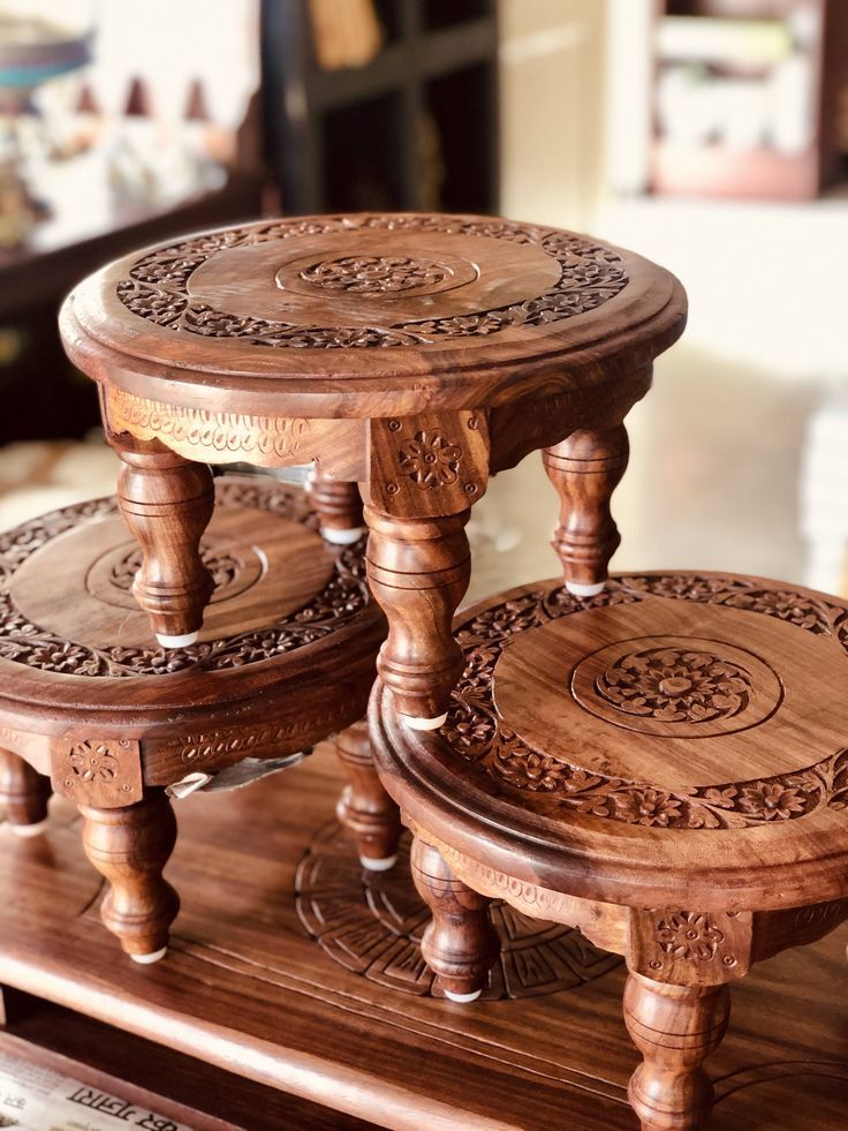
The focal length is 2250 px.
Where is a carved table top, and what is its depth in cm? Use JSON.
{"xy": [366, 315], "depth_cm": 107.0}
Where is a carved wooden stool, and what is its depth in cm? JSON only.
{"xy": [370, 394], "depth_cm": 99.6}
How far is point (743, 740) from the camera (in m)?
1.041
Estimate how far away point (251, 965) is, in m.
1.206
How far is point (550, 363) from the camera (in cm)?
102.0
